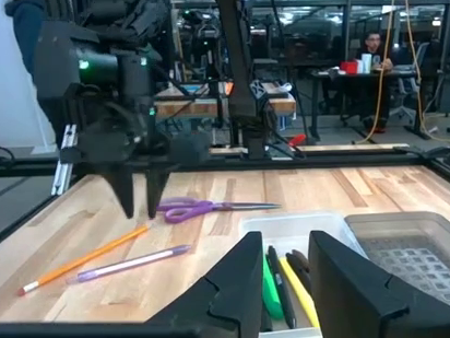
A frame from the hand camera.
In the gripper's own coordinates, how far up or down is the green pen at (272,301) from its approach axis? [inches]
6.5 in down
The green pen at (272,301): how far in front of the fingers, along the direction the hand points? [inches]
~7.5 in
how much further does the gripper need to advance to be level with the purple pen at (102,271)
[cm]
~27.7 cm
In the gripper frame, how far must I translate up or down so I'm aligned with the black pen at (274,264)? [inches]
6.4 in down
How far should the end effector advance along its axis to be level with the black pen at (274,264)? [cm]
~25.5 cm
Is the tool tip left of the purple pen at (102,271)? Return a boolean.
false
